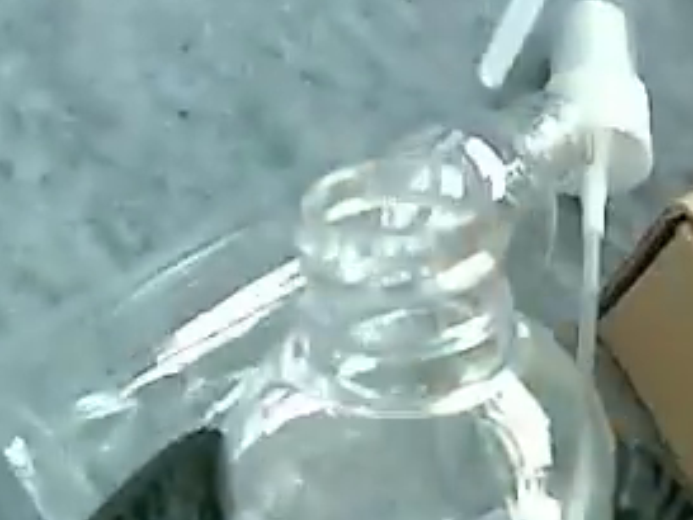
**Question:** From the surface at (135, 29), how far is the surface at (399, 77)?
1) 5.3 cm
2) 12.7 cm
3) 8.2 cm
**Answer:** 1

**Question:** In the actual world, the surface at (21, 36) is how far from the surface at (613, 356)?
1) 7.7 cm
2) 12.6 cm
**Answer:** 2

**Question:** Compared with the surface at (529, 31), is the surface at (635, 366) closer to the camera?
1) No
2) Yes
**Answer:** 2

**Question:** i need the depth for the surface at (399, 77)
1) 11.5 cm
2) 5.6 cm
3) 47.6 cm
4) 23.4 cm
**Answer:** 4

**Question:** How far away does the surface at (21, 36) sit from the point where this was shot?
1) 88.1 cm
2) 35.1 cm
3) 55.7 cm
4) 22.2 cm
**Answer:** 4

